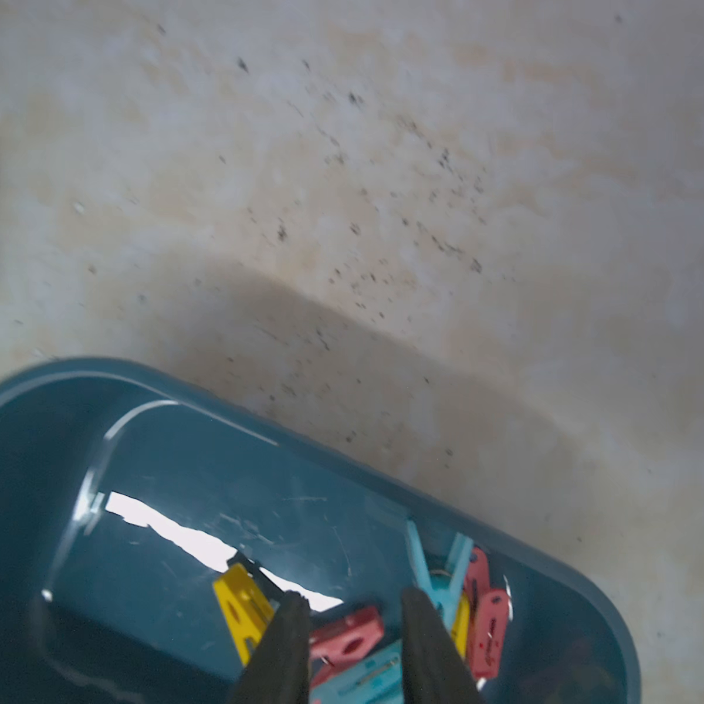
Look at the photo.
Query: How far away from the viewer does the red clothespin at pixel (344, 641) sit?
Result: Approx. 18.1 cm
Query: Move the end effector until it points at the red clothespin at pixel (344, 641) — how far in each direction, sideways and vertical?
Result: Left: 0.7 cm, then down: 9.7 cm
